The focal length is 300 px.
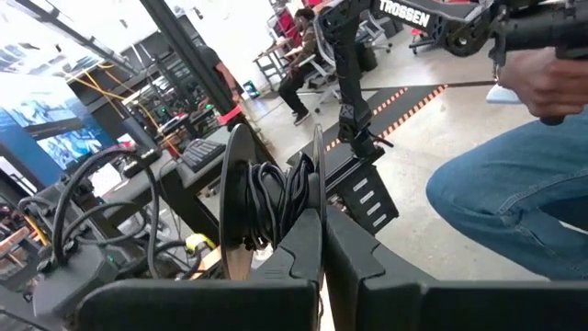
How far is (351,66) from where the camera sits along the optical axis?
0.664 meters

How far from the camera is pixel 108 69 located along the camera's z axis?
14.385 feet

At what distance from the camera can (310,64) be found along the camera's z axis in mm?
3812

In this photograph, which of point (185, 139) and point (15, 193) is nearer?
point (15, 193)

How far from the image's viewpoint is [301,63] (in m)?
3.783

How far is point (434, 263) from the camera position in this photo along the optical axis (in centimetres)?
131.3

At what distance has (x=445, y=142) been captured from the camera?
2.017 m

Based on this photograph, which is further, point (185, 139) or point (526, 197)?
point (185, 139)

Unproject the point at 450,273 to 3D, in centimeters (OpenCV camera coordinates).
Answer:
(64.3, 43.8, 123.1)

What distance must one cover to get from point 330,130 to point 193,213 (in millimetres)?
2337

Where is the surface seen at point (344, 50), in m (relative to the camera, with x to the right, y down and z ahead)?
(0.102, -0.248, 0.623)

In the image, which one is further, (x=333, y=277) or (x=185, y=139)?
(x=185, y=139)

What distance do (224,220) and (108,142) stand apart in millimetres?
1481

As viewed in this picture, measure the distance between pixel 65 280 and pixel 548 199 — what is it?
31.55 inches

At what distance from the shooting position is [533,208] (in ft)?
2.015

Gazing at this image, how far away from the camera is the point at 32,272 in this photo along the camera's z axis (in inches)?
105.71

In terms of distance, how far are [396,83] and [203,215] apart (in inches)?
116.44
